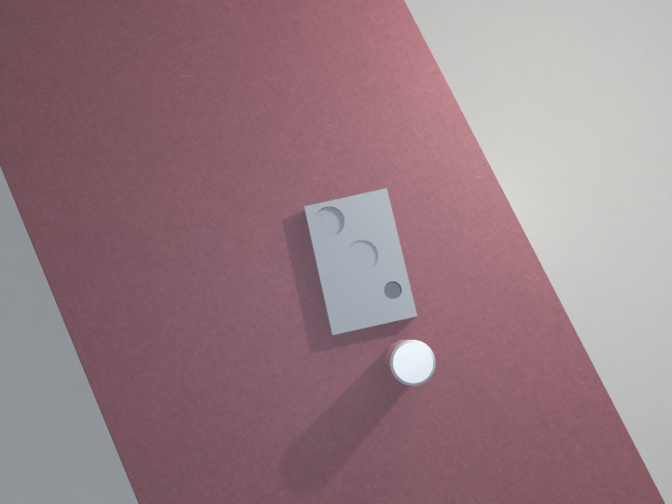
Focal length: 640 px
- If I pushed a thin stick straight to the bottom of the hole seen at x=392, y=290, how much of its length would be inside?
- 19 millimeters.
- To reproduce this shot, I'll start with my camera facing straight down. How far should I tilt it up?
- 8 degrees.
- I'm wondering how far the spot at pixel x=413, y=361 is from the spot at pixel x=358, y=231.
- 239 millimeters.
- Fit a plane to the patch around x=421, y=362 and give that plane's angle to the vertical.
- 90 degrees.
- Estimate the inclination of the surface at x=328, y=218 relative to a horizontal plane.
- 0 degrees.
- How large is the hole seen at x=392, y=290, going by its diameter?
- 29 millimeters.
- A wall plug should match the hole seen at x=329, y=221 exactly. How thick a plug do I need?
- 50 millimeters.
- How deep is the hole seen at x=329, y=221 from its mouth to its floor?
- 7 millimeters.
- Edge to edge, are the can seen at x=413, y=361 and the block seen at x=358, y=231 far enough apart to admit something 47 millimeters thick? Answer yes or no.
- No.
